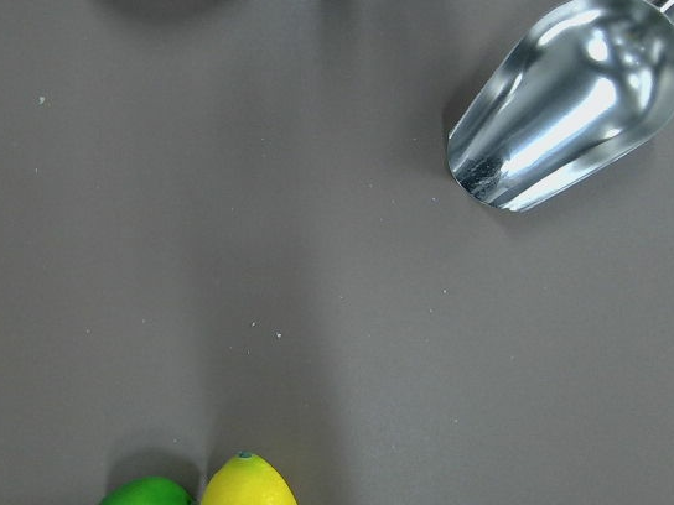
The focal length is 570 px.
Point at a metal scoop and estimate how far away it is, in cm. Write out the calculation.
Position in the image: (585, 89)
Endpoints: (534, 25), (612, 161)
Span in pixels = sqrt((612 - 534)^2 + (161 - 25)^2) = 157 px
Physical span ≈ 9.9 cm
Depth = focal length * physical span / span in pixels = 570 * 9.9 / 157 = 35.9 cm
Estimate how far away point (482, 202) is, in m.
0.383
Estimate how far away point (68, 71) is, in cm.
42.9
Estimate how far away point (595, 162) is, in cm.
35.9
